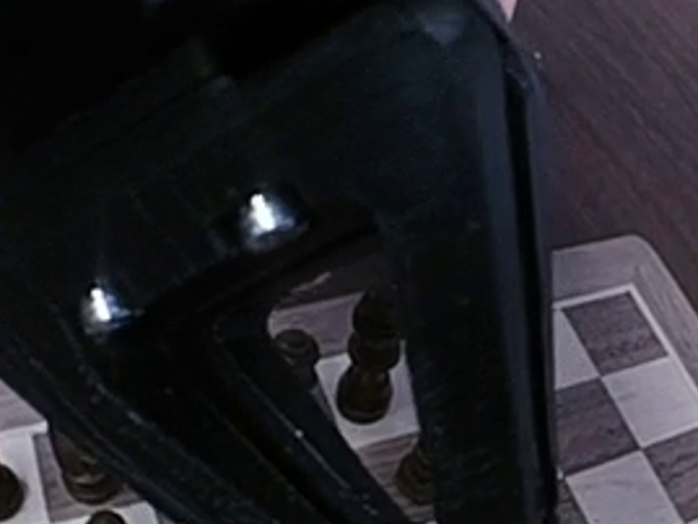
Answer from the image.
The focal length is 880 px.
How far off is point (227,79) from whoever took this picture, in cm? Round it. Answer: 8 centimetres
Depth reading at point (569,291), in cm? Round it. Answer: 31 centimetres
Which has the lower depth value, point (138,398) or point (579,460)? Answer: Point (138,398)
